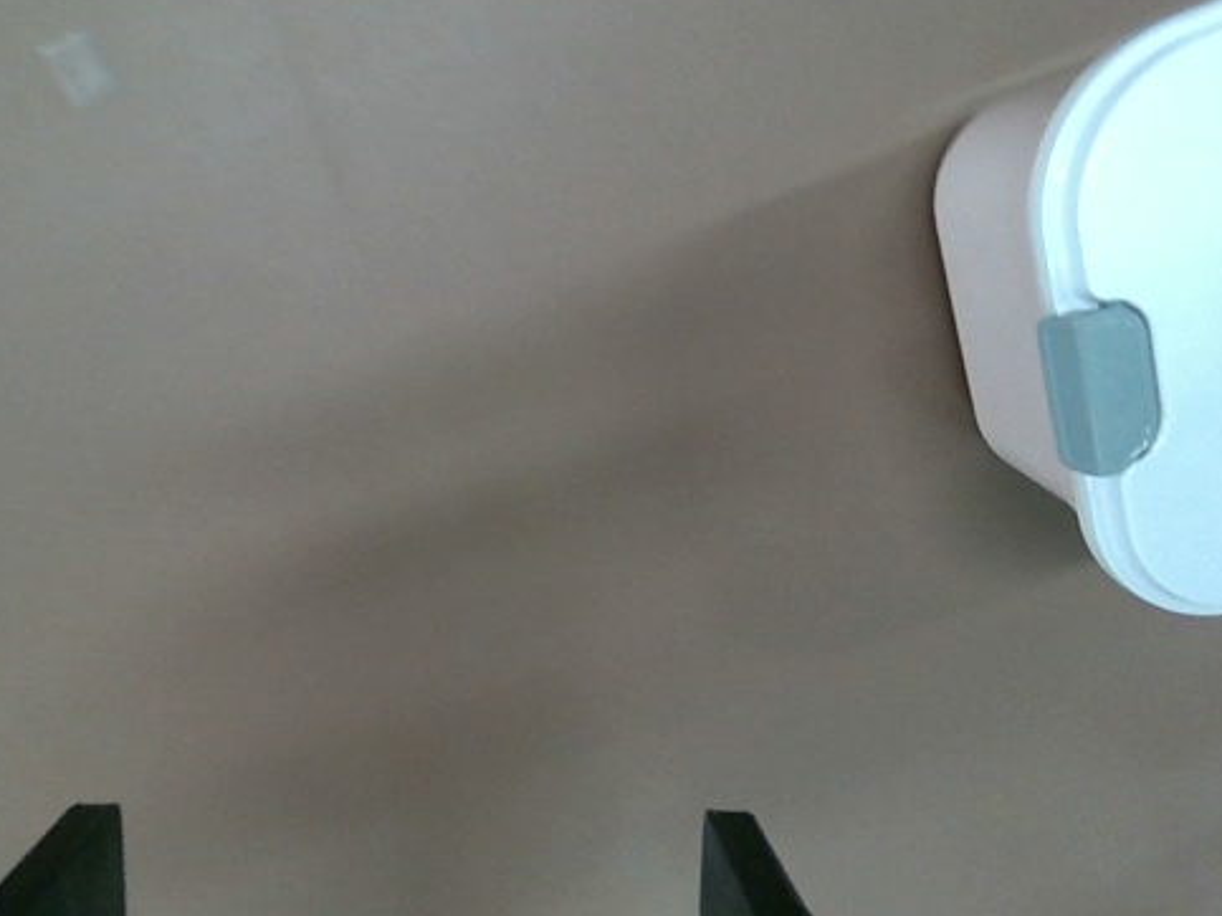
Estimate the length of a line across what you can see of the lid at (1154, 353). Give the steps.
Actual size: about 21.9 cm
Edge pixels: (1154, 29), (1154, 600)
Size in the image = 600 - 29 = 571 px
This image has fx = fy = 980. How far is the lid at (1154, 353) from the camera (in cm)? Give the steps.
Distance = focal length * actual size / size in the image = 980 * 21.9 / 571 = 37.6 cm
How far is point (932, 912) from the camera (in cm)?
61.3
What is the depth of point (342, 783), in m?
0.565
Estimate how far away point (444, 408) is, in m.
0.506
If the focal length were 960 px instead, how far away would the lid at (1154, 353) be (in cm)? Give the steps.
Distance = focal length * actual size / size in the image = 960 * 21.9 / 571 = 36.8 cm
